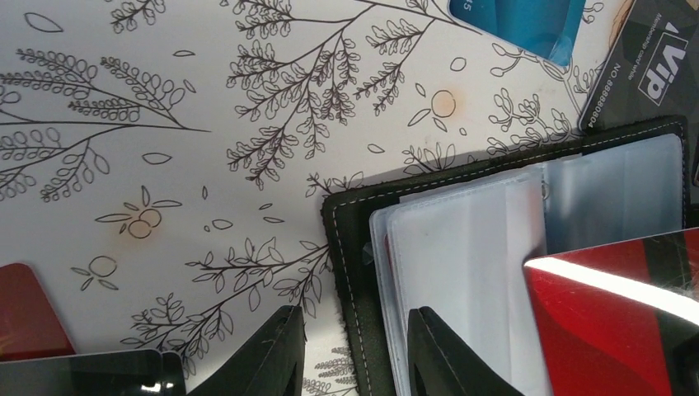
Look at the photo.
Question: how far the large blue VIP card at (537, 24) from gripper fingers
A) 7 centimetres
B) 12 centimetres
Answer: B

Question: Give the distance from the end effector fingertips to the card holder at (350, 206).
A) 7 centimetres
B) 2 centimetres
C) 5 centimetres
D) 3 centimetres
Answer: D

Question: How far apart are the jaw tips and the red VIP card at (32, 333)?
A) 8 centimetres
B) 5 centimetres
Answer: A

